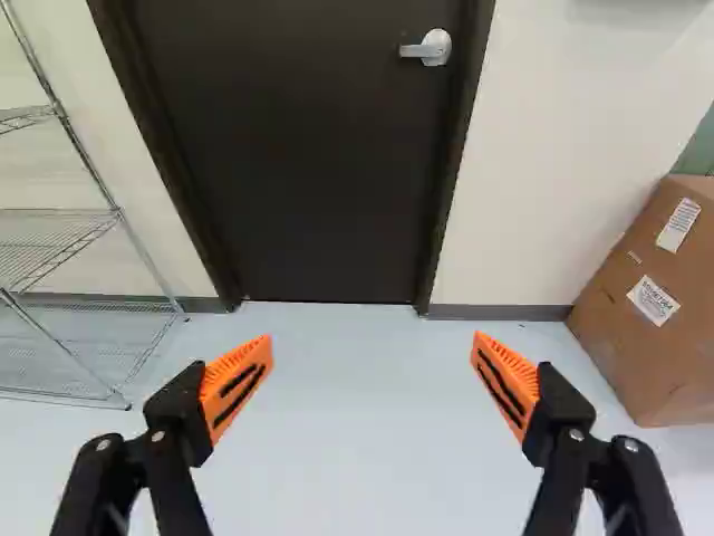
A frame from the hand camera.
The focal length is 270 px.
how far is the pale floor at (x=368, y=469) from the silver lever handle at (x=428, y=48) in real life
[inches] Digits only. 51.1
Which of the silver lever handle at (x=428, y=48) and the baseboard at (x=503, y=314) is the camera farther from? baseboard
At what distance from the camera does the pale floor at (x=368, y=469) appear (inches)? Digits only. 35.5
